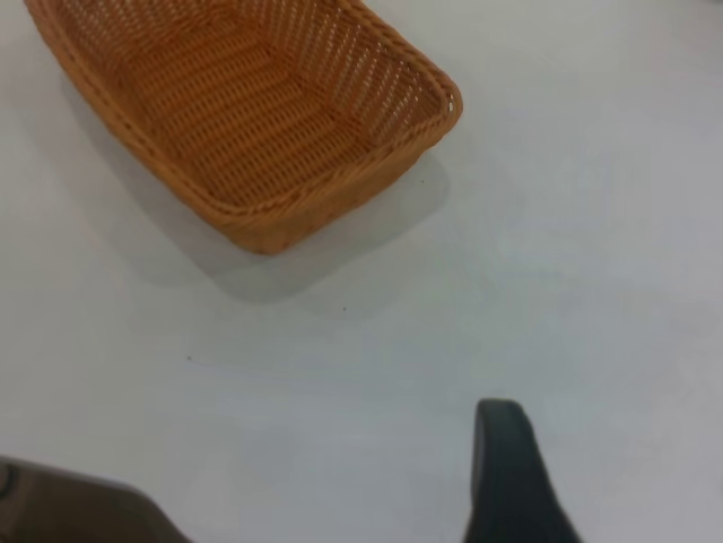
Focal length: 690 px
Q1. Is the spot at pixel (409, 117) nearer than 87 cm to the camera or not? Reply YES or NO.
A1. YES

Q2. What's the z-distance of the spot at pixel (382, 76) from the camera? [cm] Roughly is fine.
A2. Around 51 cm

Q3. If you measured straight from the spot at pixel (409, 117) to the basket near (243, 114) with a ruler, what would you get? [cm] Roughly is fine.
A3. Around 14 cm

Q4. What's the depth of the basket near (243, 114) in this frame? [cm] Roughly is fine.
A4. Around 55 cm

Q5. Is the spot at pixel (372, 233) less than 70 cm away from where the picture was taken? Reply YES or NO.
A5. YES

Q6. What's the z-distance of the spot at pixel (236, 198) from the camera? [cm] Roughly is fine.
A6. Around 51 cm

